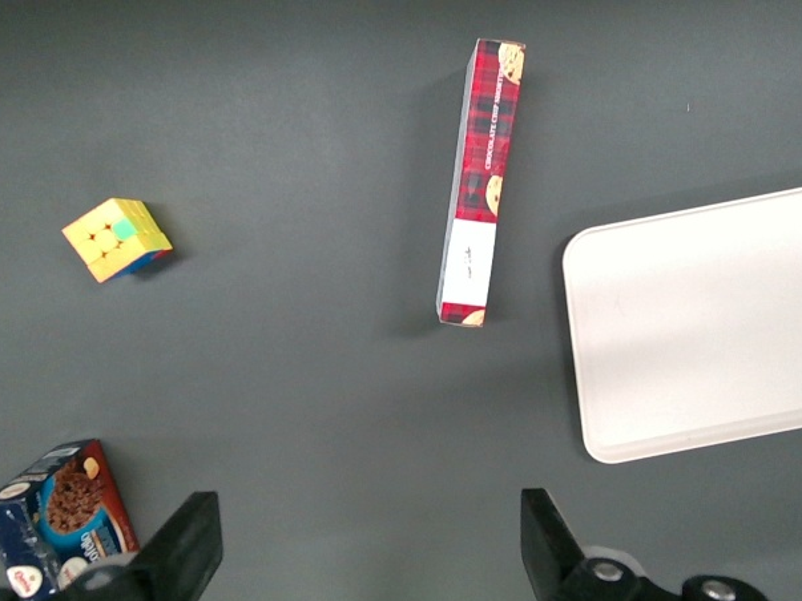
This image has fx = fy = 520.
Q: Which gripper-frame move puts the fingers right at the box seen at (x=494, y=76) (centimetres)? A rough figure will do.
A: right 9 cm, up 21 cm, forward 29 cm
